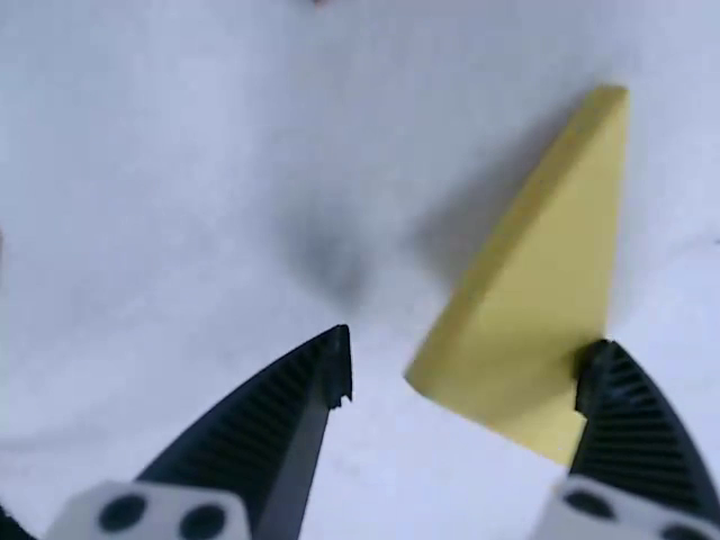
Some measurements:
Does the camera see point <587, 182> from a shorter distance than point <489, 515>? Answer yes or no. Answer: Yes.
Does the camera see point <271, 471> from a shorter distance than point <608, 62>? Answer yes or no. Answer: Yes.
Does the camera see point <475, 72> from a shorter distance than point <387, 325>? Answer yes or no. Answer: Yes.
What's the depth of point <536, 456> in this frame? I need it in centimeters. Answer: 14.6
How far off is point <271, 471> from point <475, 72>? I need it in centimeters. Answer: 8.9
